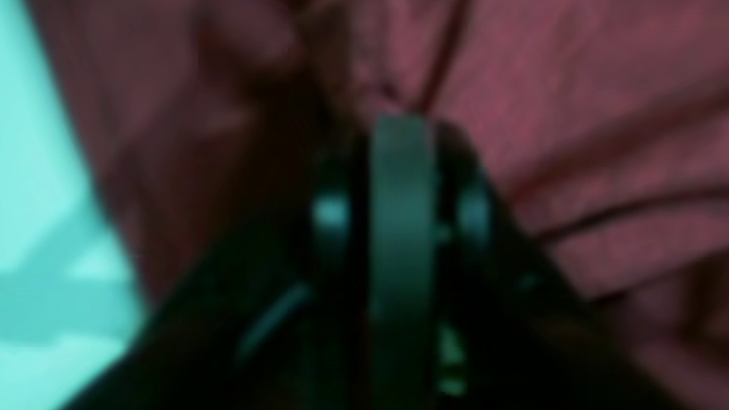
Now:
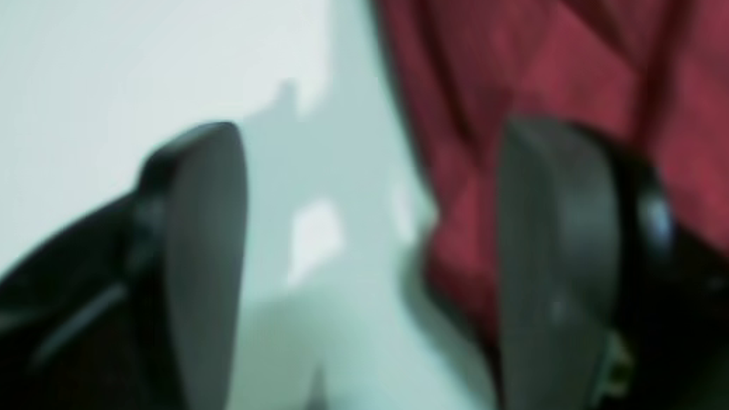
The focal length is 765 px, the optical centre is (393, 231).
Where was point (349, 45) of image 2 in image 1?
[37, 142]
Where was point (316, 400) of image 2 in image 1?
out of view
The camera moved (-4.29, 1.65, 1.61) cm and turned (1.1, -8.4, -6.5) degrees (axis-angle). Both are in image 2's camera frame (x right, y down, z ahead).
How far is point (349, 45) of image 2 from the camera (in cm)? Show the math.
In image 1: (37, 142)
Lens distortion: small
With the camera's turn undone = (37, 142) rotated by (-1.1, 8.4, 6.5) degrees = (177, 130)
Parallax in x = 177 - 349 = -172 px
Pixels from centre = 177 - 393 = -216 px
Depth = (focal length · move right - pixels from centre · move ahead) / parallax = (765 · (-4.29) - (-216) · 1.61) / (-172) = (-3281.85 - (-347.76)) / (-172) = -2934.09 / (-172) = 17.1 cm
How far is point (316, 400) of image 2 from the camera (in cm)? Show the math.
In image 1: out of view, so can't triangulate
Depth ≈ 16.8 cm
